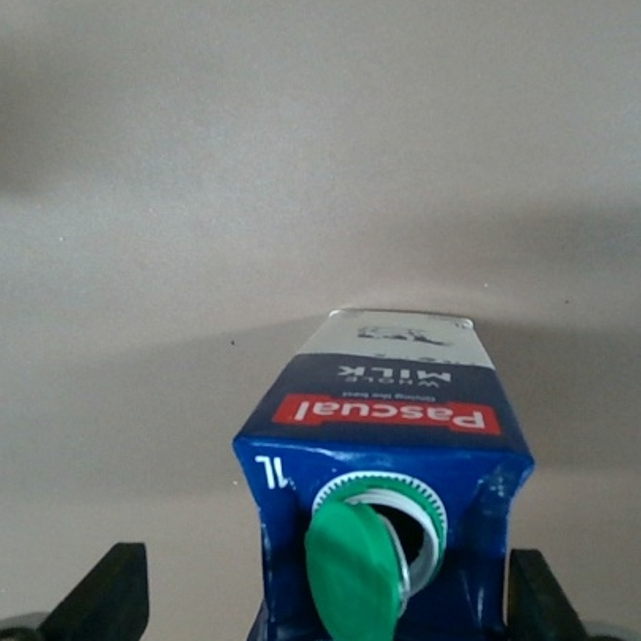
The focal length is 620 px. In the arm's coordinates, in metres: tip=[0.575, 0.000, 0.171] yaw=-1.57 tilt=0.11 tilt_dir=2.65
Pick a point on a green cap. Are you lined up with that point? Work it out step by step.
Green cap: pixel (353, 565)
Spot straight below the gripper: (328, 582)
Gap right in the image ~ 0.010 m
Gap up in the image ~ 0.022 m
Image right, in the arm's axes = (cos(yaw), sin(yaw)) = (cos(-1.57), sin(-1.57)) = (0.001, -1.000)
Image up, in the arm's axes = (-sin(yaw), cos(yaw)) = (1.000, 0.001)
Move = gap right * image right + gap up * image up = 0.010 * (0.001, -1.000) + 0.022 * (1.000, 0.001) = (0.022, -0.010) m
Target = tip + move = (0.575, 0.000) + (0.022, -0.010) = (0.597, -0.010) m
Length of the move = sqrt(0.022**2 + (-0.010)**2) = 0.024 m
Lined up (within 0.02 m)? 0.024 >= 0.02, so no
